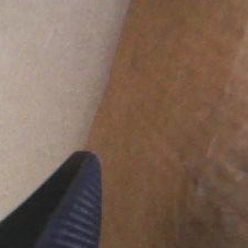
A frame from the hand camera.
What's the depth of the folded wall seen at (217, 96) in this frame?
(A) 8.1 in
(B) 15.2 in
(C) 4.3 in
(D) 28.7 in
C
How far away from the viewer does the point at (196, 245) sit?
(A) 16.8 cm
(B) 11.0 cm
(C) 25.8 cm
B
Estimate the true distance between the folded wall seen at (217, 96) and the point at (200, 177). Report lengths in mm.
17 mm
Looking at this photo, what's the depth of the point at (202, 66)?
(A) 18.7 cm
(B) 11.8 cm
B
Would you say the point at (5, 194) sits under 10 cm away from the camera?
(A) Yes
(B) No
B
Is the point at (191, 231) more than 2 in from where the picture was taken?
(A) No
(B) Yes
B
